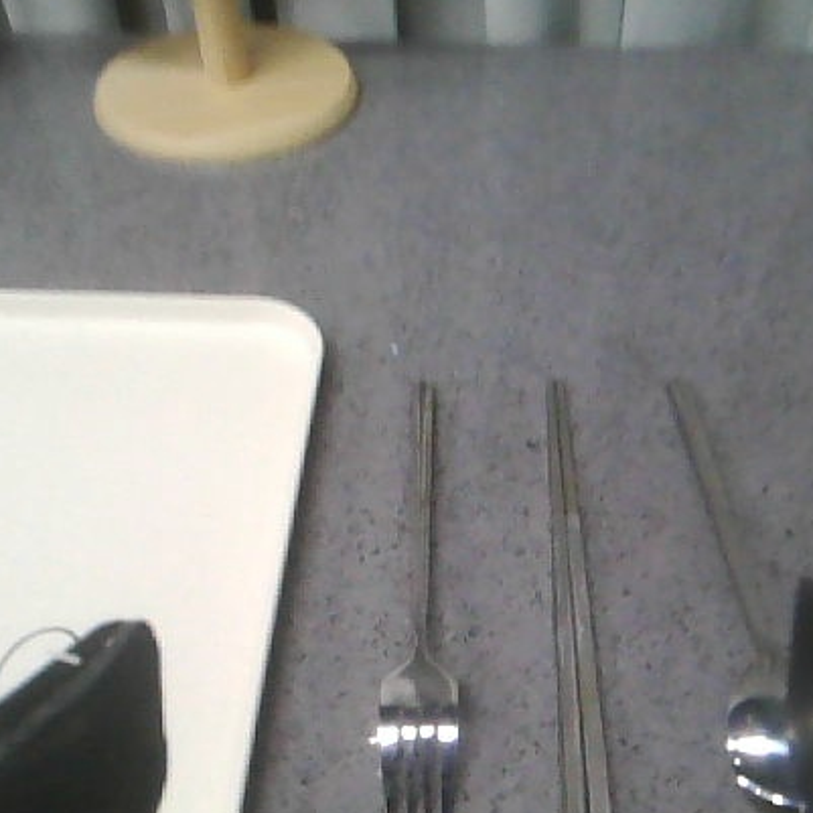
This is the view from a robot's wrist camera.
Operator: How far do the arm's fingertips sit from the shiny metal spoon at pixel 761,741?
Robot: approximately 22.2 centimetres
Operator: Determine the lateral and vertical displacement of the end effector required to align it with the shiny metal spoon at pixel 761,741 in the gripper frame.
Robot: right 8.7 centimetres, down 13.1 centimetres
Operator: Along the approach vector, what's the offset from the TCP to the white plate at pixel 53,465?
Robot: approximately 24.9 centimetres
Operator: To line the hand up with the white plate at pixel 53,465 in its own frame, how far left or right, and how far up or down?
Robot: left 16.0 centimetres, down 8.1 centimetres
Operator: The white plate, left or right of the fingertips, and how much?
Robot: left 16.0 centimetres
